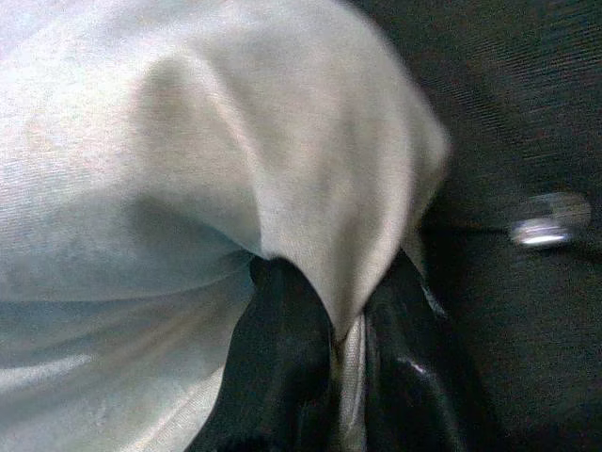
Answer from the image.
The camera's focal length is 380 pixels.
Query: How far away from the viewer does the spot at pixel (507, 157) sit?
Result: 4.4 in
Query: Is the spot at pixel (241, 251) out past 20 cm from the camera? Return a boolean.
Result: false
